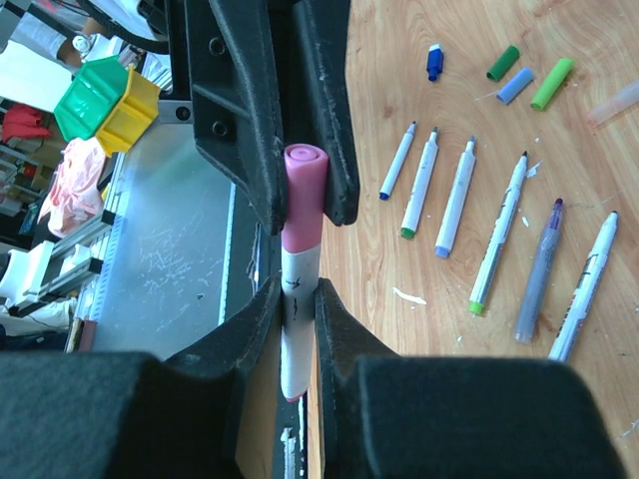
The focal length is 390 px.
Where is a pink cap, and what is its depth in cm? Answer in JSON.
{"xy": [307, 162], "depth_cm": 10.0}
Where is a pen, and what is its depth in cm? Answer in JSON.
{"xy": [542, 263], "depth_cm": 26.1}
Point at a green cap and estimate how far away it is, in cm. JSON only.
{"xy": [562, 67], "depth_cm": 30.4}
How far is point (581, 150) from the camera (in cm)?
28.2
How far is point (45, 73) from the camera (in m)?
3.311
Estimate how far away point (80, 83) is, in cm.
76.9
